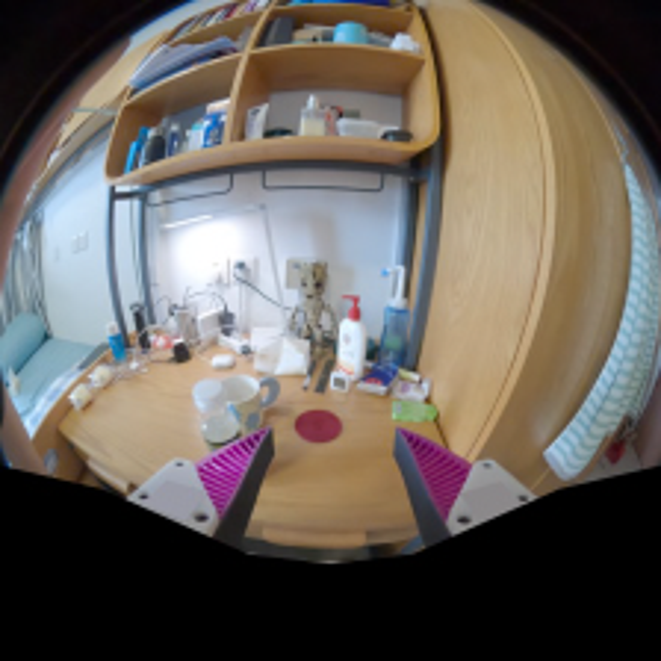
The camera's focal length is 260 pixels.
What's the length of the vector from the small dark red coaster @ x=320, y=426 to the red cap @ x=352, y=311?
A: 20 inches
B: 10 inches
B: 10 inches
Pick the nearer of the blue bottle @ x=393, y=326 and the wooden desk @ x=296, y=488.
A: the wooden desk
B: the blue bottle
A: the wooden desk
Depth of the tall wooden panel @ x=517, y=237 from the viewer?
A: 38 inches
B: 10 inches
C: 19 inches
B: 10 inches
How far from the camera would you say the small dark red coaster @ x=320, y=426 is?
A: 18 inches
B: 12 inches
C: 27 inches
A: 18 inches
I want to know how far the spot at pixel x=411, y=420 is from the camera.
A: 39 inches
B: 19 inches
B: 19 inches
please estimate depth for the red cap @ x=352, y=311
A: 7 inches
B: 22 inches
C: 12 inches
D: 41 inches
B: 22 inches
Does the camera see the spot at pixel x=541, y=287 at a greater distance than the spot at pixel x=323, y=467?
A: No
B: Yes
A: No
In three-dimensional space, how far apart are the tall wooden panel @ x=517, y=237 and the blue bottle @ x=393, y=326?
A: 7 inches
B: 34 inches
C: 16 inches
C: 16 inches
